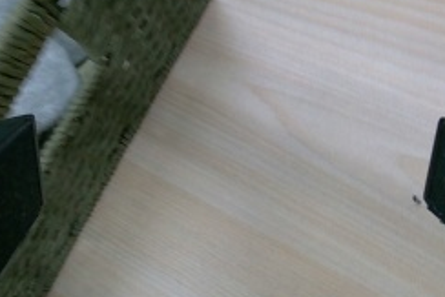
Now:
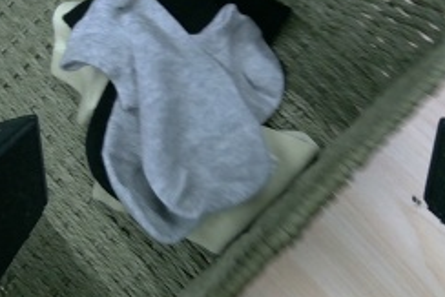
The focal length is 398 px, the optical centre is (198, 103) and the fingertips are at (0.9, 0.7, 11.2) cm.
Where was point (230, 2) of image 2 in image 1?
out of view
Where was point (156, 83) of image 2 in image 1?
out of view
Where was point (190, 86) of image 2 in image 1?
out of view
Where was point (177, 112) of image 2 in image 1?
out of view
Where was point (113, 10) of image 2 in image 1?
out of view
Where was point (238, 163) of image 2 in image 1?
[44, 87]
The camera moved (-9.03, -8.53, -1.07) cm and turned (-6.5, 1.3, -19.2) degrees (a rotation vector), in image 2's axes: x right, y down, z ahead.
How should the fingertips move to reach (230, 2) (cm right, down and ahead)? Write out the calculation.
Same point in image 1: out of view, so can't triangulate
Depth ≈ 25.4 cm
Right of the camera = (x - centre x) · depth / focal length = (230 - 198) · 25.4 / 398 = 2.0 cm
Down from the camera = (y - centre y) · depth / focal length = (2 - 103) · 25.4 / 398 = -6.4 cm
From the fingertips = (right, down, depth) - fingertips = (2.0, -6.4, 25.4) - (0.9, 0.7, 11.2) = (1.1, -7.1, 14.2) cm
If I closed now, would that point be between the fingertips? no
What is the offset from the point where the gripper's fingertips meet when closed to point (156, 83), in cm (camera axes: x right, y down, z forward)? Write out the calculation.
Same point in image 1: out of view, so can't triangulate
Depth ≈ 19.7 cm
Right of the camera = (x - centre x) · depth / focal length = (156 - 198) · 19.7 / 398 = -2.1 cm
Down from the camera = (y - centre y) · depth / focal length = (83 - 103) · 19.7 / 398 = -1.0 cm
From the fingertips = (right, down, depth) - fingertips = (-2.1, -1.0, 19.7) - (0.9, 0.7, 11.2) = (-3.0, -1.7, 8.5) cm
If I closed now, would that point be between the fingertips? no
